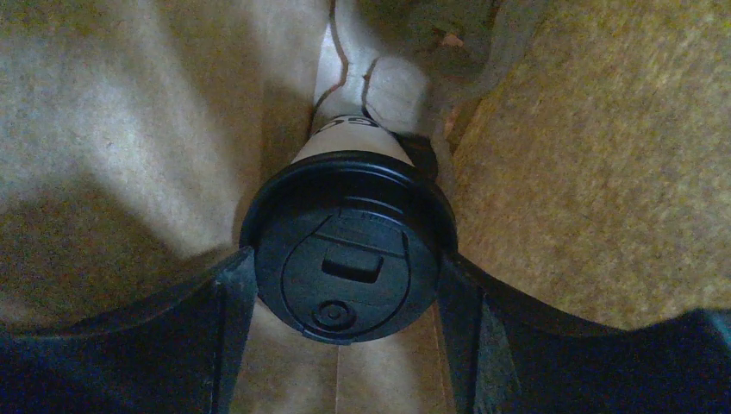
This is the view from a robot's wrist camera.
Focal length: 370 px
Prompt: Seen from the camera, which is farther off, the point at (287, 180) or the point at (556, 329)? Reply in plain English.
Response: The point at (287, 180), it's more distant.

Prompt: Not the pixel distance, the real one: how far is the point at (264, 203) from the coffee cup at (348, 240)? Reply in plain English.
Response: Straight line: 0.033 meters.

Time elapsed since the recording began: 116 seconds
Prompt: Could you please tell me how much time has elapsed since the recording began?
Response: 116 seconds

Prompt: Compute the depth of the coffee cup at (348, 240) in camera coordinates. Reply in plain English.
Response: Approximately 0.128 meters.

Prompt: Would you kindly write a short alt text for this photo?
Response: A black gripper holds a lidded cup in front of brown paper-like surfaces.

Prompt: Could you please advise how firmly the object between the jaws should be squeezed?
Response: Gently, to avoid crushing it.

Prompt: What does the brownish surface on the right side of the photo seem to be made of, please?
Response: It seems to be made of brown paper or cardboard.

